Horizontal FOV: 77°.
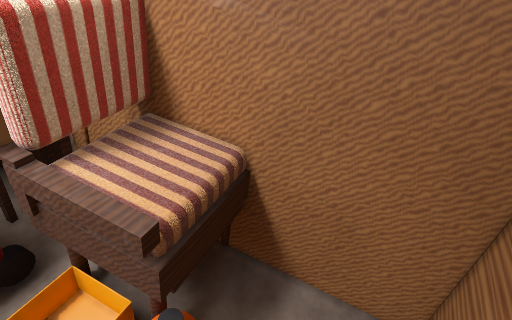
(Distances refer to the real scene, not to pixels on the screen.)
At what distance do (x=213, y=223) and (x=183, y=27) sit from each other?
2.736ft

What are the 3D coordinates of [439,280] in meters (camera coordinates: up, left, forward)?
(-0.519, -0.791, 1.395)

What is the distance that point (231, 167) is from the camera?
4.705ft

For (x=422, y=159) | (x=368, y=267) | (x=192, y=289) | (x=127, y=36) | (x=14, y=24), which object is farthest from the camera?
(x=192, y=289)

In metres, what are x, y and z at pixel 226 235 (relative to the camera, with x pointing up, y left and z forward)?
(-0.439, 0.172, 1.883)

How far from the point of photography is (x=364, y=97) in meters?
1.165

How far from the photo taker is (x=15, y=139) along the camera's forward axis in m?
1.151

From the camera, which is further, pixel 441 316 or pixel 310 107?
pixel 441 316

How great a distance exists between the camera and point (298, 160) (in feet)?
4.668

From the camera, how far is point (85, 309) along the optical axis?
1522 millimetres

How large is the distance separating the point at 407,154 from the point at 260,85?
62.6 cm

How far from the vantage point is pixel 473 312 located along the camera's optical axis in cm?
116.0

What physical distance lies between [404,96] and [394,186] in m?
0.368

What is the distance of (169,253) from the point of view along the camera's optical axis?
3.707ft

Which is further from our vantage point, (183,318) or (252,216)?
(252,216)

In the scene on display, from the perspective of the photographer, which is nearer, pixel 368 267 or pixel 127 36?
pixel 127 36

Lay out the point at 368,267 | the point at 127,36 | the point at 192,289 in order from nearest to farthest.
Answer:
the point at 127,36 < the point at 368,267 < the point at 192,289

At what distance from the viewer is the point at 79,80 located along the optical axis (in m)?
1.235

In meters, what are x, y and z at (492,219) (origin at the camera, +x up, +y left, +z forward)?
(-0.215, -0.855, 1.170)

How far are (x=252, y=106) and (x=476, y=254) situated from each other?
106.9cm

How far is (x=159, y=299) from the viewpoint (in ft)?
3.802

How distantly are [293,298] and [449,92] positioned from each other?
48.76 inches

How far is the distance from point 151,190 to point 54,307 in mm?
826
